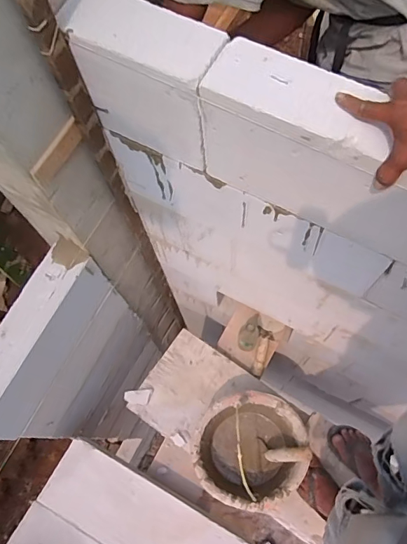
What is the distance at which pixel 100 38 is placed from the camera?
0.656 meters

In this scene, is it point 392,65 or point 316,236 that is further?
point 392,65

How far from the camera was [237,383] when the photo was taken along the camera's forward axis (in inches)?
52.84

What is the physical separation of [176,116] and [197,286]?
826mm

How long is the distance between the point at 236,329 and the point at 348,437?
19.99 inches

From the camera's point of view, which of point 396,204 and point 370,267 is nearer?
point 396,204

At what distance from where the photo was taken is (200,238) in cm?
109.4

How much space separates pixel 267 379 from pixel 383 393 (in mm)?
1095

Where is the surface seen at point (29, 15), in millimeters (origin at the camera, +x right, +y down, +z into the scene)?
(-230, -335, 614)

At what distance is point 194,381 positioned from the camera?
1370mm

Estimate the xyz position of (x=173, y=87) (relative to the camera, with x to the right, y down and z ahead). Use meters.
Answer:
(-0.042, -0.260, 0.647)

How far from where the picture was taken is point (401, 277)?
0.757 m

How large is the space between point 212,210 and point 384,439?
59.3 cm

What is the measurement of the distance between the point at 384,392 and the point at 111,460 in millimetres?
922

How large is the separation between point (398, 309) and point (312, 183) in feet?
1.248

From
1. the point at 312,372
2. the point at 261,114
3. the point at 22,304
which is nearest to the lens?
the point at 261,114

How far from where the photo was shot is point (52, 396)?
1.278 meters

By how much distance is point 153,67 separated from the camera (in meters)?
0.637

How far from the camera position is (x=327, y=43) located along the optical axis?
3.338 ft

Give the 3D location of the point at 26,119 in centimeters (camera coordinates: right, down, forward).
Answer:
(-27.8, -23.6, 71.4)

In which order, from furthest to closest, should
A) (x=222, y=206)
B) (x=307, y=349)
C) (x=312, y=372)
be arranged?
(x=312, y=372) > (x=307, y=349) > (x=222, y=206)

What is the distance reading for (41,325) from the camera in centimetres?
103.2

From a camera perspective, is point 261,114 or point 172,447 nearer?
point 261,114
